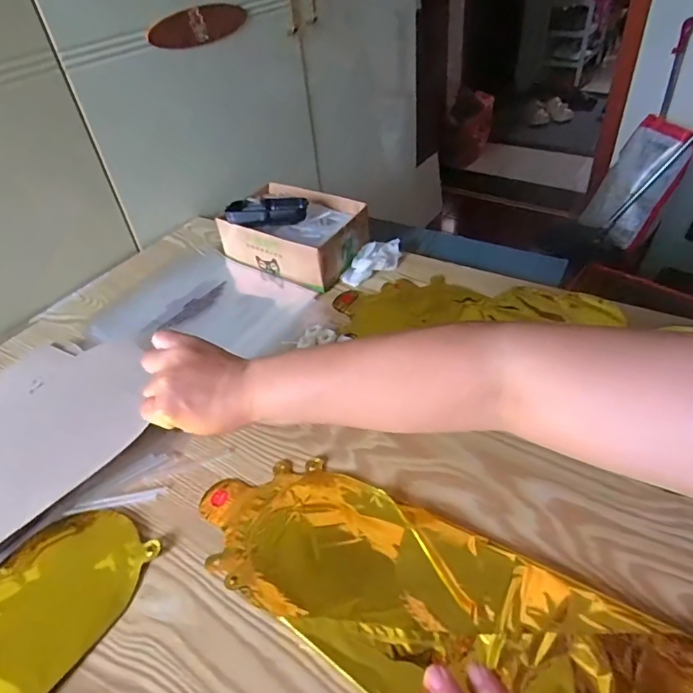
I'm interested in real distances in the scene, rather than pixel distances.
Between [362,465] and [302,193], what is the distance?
42.6cm

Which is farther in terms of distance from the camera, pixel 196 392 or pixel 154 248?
pixel 154 248

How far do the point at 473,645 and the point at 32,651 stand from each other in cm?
30.8

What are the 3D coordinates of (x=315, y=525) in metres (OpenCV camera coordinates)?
(-0.025, 0.142, 0.408)

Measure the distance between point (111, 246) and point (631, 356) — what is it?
0.72 m

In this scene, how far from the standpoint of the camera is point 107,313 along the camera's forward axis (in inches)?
25.34

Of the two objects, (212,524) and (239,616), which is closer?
(239,616)

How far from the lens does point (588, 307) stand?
583mm

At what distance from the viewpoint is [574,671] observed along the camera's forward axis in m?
0.32

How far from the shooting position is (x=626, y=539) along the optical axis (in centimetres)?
38.9

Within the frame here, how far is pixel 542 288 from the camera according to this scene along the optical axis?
61.9 cm

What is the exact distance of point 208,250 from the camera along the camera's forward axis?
0.71 metres

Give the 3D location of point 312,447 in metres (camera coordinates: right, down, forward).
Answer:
(-0.032, 0.094, 0.476)

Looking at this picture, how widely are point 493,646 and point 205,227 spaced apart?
69.1 centimetres

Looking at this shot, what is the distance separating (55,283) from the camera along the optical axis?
692 mm

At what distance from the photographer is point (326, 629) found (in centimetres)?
35.4

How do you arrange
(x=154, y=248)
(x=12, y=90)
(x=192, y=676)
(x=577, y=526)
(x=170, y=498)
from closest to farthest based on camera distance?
(x=192, y=676)
(x=577, y=526)
(x=170, y=498)
(x=12, y=90)
(x=154, y=248)

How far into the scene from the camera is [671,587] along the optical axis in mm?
361

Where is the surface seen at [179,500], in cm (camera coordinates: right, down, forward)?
(-14.7, 13.3, 44.6)

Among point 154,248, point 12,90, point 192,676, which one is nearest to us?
point 192,676

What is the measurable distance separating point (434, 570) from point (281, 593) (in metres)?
0.11

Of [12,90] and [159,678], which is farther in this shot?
[12,90]

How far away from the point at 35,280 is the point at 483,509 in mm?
641
